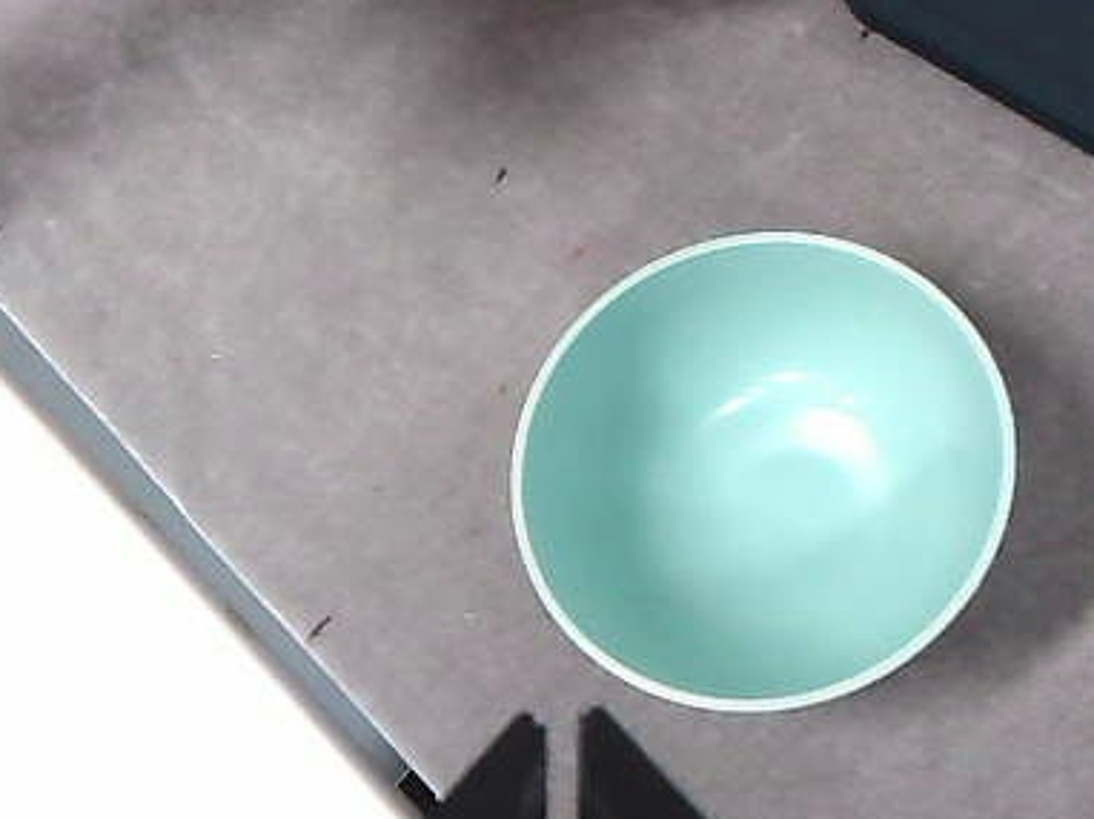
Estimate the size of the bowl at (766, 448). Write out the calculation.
True size ≈ 12.3 cm
Edges: (514, 471), (1015, 471)
Size in the image = 1015 − 514 = 501 px
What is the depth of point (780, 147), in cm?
39.6
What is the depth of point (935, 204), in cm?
37.3
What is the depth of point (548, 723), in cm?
35.7
